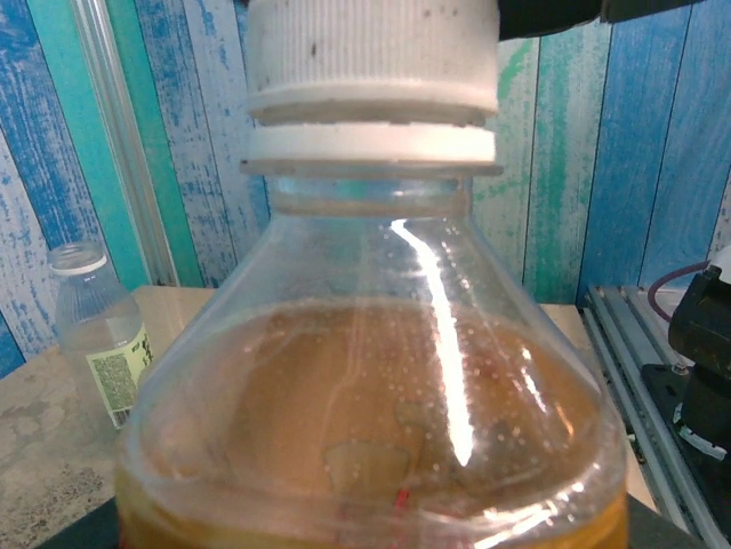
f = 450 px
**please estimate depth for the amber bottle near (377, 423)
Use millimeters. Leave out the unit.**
59

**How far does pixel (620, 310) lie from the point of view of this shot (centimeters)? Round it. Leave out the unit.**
60

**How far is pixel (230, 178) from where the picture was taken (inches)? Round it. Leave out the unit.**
29

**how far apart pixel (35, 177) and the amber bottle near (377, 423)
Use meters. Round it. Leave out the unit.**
0.73

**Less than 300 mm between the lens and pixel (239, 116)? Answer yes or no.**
no

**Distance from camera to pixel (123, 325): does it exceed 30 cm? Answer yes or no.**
yes

